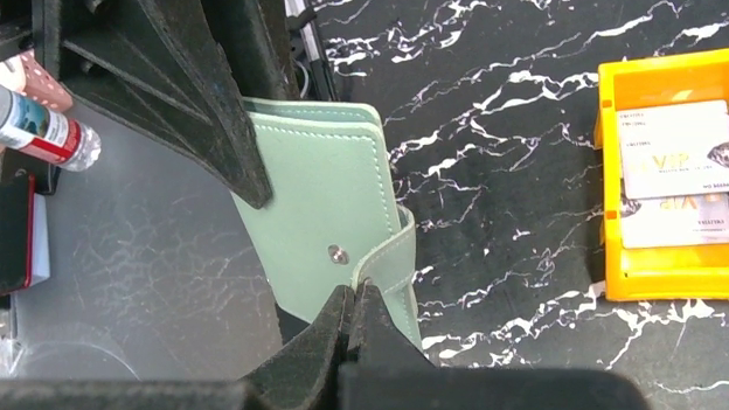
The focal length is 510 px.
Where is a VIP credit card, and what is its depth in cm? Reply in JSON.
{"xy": [688, 219], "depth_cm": 41.2}
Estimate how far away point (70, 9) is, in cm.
14.2
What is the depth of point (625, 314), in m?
0.419
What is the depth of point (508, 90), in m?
0.501
